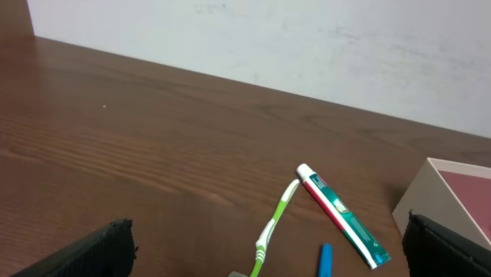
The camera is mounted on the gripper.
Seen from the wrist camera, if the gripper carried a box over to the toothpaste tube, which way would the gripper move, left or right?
right

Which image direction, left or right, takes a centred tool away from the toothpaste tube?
left

